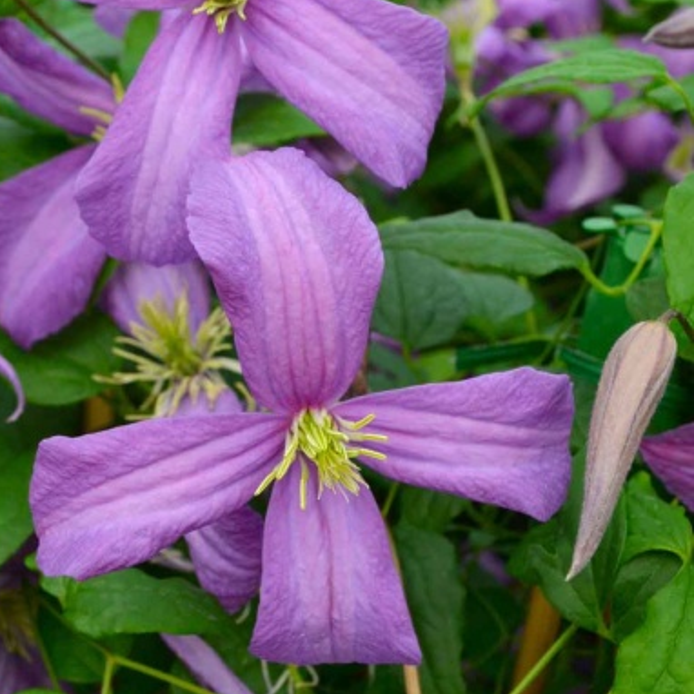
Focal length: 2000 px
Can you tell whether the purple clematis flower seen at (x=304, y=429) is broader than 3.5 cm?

Yes

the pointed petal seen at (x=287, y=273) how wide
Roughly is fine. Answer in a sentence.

The pointed petal seen at (x=287, y=273) measures 3 cm across.

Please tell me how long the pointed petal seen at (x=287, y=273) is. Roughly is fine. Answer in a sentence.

The physical length of the pointed petal seen at (x=287, y=273) comes to roughly 4 cm.

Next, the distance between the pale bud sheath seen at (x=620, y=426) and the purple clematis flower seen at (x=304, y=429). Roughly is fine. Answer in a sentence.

The segment joining the pale bud sheath seen at (x=620, y=426) and the purple clematis flower seen at (x=304, y=429) has a length of 5 cm.

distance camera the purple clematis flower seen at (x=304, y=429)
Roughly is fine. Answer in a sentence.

The purple clematis flower seen at (x=304, y=429) lies at roughly 33 cm from the camera.

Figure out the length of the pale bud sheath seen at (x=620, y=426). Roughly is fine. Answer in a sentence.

The maximum extent of the pale bud sheath seen at (x=620, y=426) is roughly 4 cm.

